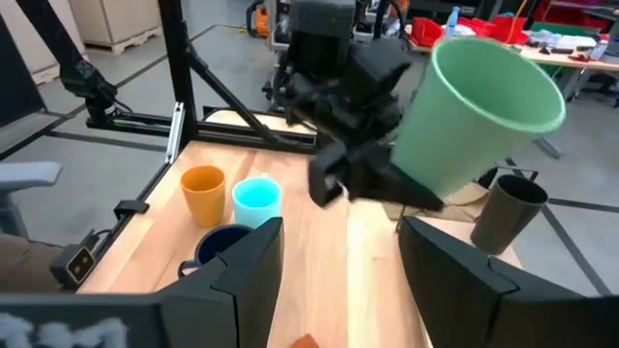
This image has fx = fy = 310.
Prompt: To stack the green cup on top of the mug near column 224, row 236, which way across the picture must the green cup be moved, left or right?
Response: Left.

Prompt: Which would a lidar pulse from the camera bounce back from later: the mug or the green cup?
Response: The mug.

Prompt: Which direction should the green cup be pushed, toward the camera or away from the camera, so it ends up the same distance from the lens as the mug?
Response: Away from the camera.

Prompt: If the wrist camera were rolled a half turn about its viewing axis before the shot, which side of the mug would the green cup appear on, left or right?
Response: Left.

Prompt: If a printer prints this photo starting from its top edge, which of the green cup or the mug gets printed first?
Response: The green cup.

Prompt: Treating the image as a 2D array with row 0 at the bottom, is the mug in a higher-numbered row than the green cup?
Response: No.

